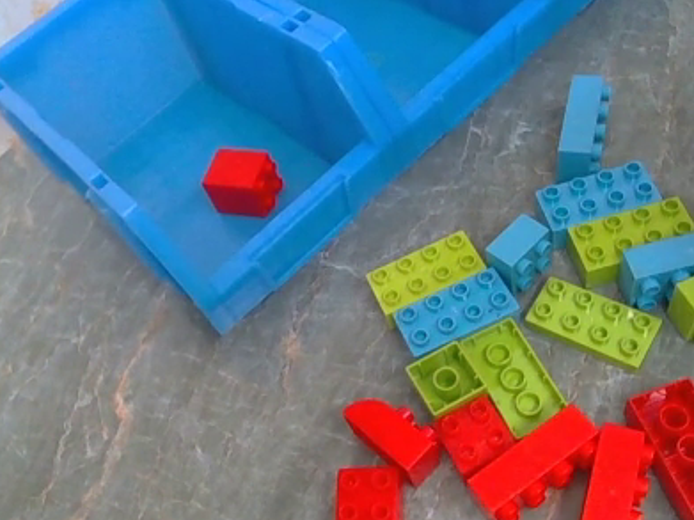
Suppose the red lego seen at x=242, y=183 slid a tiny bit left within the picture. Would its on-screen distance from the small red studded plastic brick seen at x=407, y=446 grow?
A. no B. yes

B

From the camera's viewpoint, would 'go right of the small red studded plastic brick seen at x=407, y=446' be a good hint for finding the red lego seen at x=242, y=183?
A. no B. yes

A

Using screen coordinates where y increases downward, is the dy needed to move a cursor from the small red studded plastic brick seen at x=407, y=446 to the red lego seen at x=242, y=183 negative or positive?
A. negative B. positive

A

